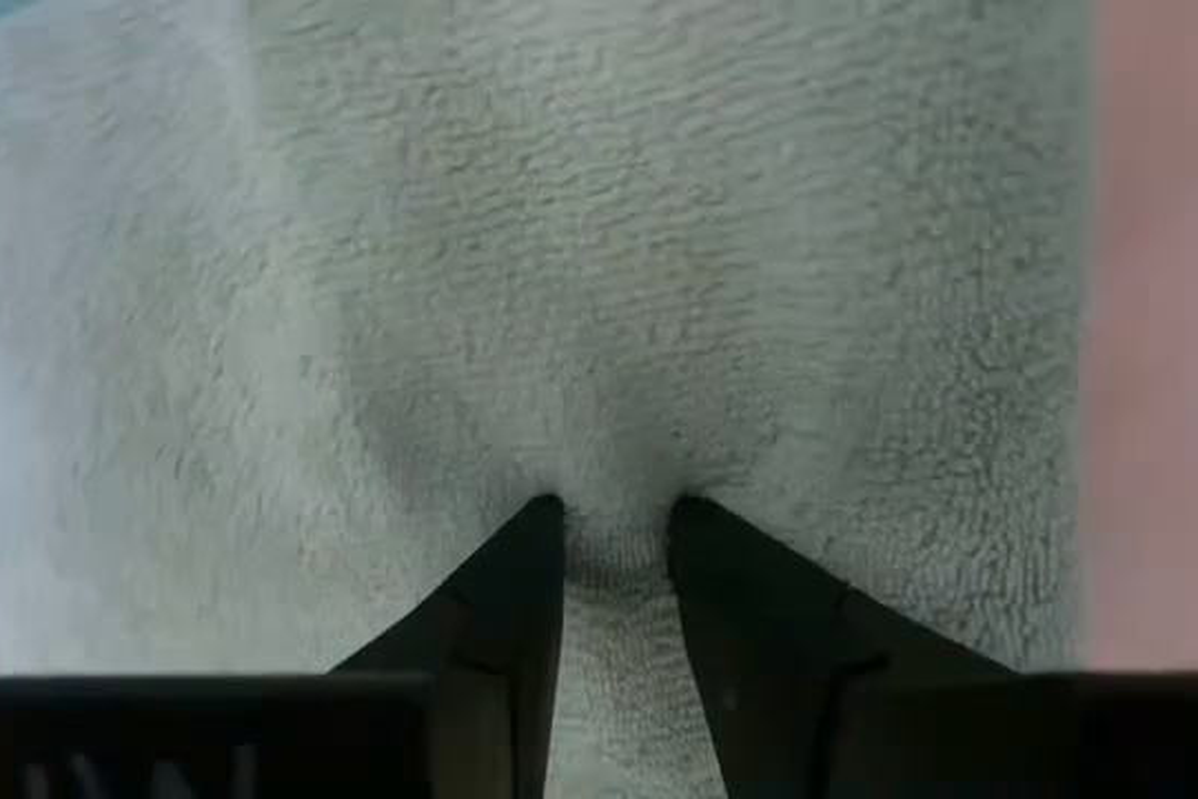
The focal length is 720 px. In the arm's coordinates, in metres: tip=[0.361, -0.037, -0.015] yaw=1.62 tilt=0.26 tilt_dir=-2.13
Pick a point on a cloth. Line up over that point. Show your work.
Cloth: pixel (327, 274)
Spot straight below the gripper: (618, 532)
Offset right in the image ~ -0.040 m
Offset up in the image ~ 0.039 m
Image right, in the arm's axes = (cos(yaw), sin(yaw)) = (cos(1.62), sin(1.62)) = (-0.049, 0.999)
Image up, in the arm's axes = (-sin(yaw), cos(yaw)) = (-0.999, -0.049)
Move = offset right * image right + offset up * image up = -0.040 * (-0.049, 0.999) + 0.039 * (-0.999, -0.049) = (-0.037, -0.042) m
Goal = tip + move = (0.361, -0.037) + (-0.037, -0.042) = (0.324, -0.079) m
Distance to move = sqrt((-0.037)**2 + (-0.042)**2) = 0.056 m
Lined up before moving (within 0.02 m)? 0.056 >= 0.02, so no
